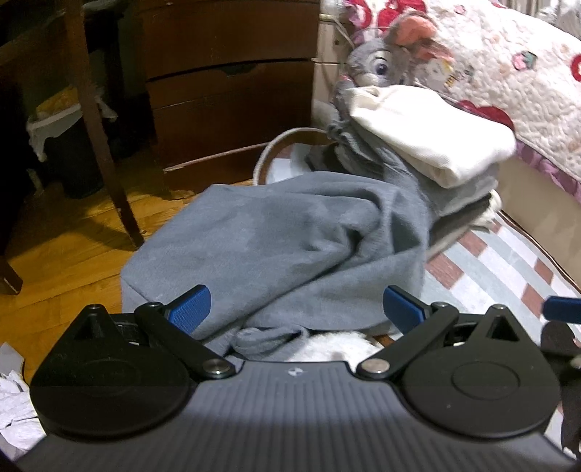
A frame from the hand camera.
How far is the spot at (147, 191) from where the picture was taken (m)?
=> 0.677 m
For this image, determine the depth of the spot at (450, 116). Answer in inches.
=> 18.3 in
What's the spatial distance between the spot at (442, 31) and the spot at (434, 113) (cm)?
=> 40.7 cm
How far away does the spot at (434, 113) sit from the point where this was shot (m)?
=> 0.474 m
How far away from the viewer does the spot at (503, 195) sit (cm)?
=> 61.4 cm
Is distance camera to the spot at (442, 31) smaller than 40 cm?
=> no
